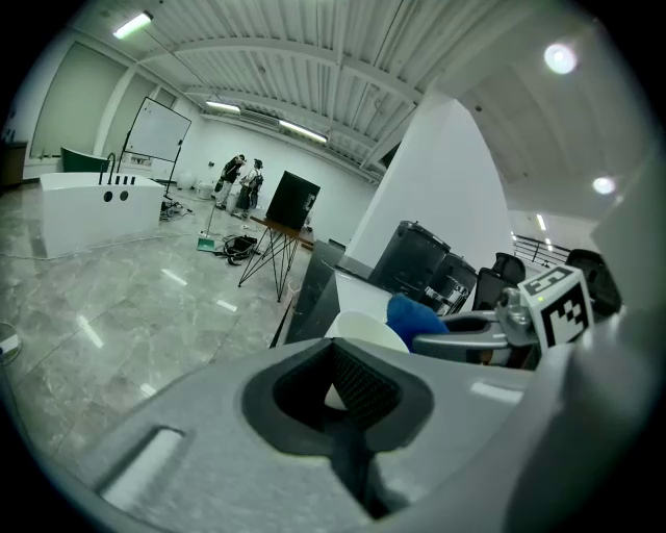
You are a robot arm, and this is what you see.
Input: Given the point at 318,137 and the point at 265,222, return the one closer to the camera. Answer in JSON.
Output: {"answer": "point at 265,222"}
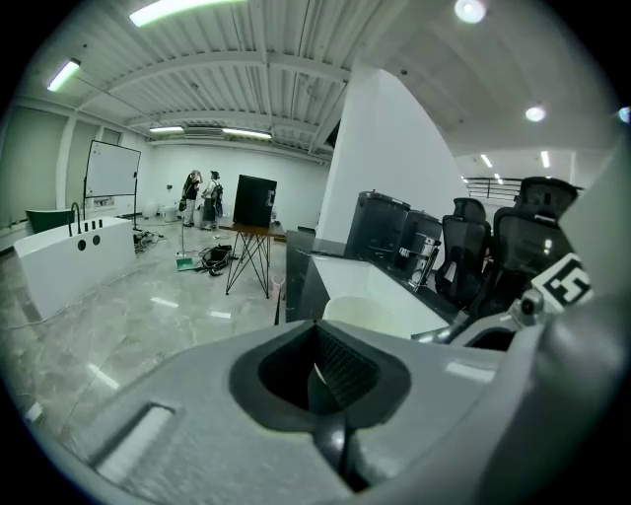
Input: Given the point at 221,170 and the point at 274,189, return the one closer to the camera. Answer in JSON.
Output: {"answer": "point at 274,189"}
